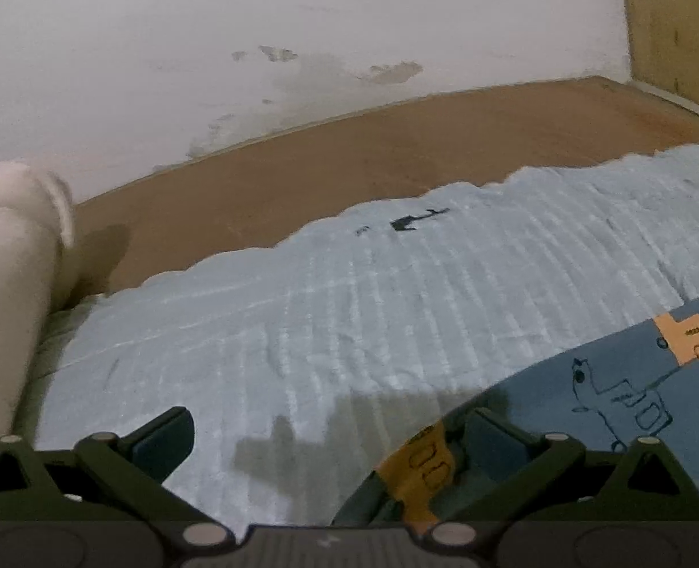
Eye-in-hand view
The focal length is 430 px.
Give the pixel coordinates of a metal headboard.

not found

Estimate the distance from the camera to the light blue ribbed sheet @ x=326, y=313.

13.3 inches

